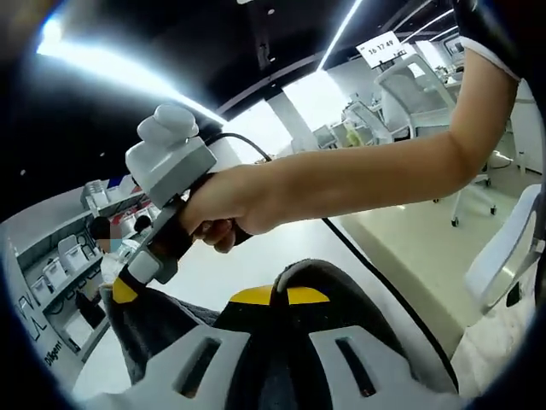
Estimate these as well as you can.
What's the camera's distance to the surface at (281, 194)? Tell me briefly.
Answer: 4.9 in from the camera.
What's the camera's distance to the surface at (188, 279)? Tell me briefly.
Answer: 19.0 in from the camera.
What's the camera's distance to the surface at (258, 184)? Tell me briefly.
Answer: 5.0 in from the camera.
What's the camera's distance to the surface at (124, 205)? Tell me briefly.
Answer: 91.5 in from the camera.
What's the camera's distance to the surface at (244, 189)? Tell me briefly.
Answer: 5.0 in from the camera.
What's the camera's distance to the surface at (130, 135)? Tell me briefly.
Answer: 90.4 in from the camera.
